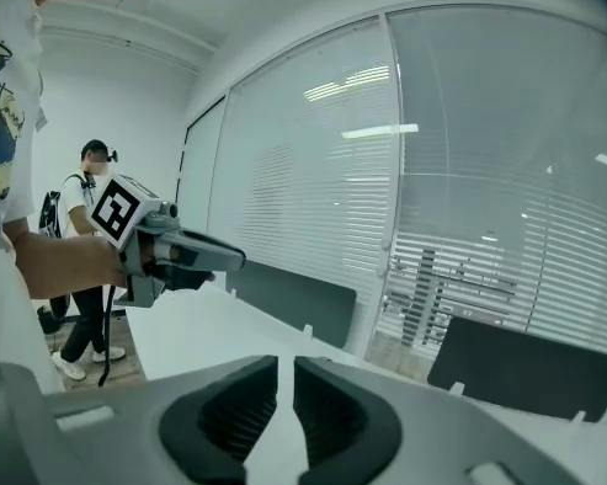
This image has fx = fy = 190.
I want to know how far the spot at column 385, row 267 is from the camera.
Options: 0.596 metres | 1.210 metres
0.596 metres
I want to know how far the spot at column 292, row 171 is from the camera.
Options: 0.870 metres | 0.332 metres | 0.537 metres | 1.407 metres
0.870 metres
I want to know how far the spot at column 389, row 110 is from the camera.
Options: 1.298 metres | 0.298 metres | 2.708 metres | 0.622 metres
0.622 metres
